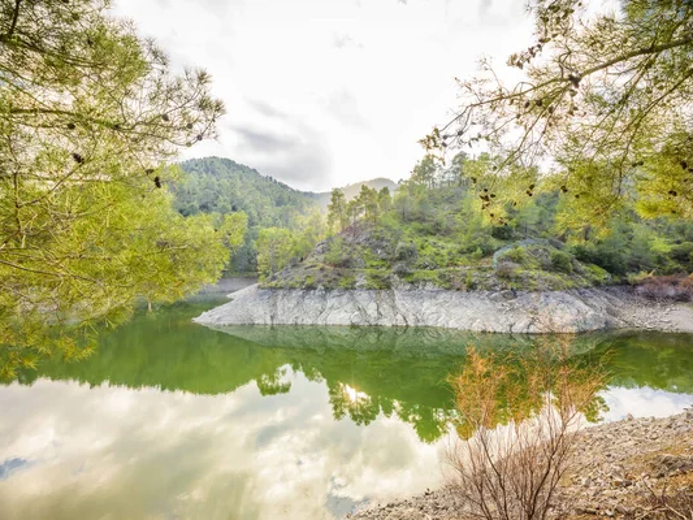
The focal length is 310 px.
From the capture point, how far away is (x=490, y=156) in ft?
12.1

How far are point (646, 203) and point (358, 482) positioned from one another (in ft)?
28.2

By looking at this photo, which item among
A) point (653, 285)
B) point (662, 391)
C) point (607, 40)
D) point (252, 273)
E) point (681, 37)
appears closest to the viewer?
point (681, 37)

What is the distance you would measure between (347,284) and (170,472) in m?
26.1

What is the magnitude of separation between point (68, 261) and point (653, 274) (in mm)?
45347

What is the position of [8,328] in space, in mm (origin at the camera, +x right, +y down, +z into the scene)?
(-4214, 854, 3869)

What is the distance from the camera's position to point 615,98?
3310mm

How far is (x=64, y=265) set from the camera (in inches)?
116

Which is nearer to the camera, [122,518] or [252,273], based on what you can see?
[122,518]

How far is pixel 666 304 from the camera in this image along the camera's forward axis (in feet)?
92.1

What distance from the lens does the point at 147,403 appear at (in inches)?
581

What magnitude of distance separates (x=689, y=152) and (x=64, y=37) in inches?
265

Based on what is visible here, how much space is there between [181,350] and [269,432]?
15.9m

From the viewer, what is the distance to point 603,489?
487 centimetres

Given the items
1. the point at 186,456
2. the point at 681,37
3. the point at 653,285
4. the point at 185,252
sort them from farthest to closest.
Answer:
the point at 653,285 → the point at 186,456 → the point at 185,252 → the point at 681,37

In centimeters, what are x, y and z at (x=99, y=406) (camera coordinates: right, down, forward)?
(-1140, 676, 1433)

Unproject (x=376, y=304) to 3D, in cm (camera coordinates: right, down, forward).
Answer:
(303, 458, 3158)

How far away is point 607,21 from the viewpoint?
2.94 meters

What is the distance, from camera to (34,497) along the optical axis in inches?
314

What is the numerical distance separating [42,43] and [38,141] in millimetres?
1057

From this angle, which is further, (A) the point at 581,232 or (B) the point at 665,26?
(A) the point at 581,232

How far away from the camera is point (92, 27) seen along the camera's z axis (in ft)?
11.2

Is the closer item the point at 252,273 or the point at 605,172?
the point at 605,172
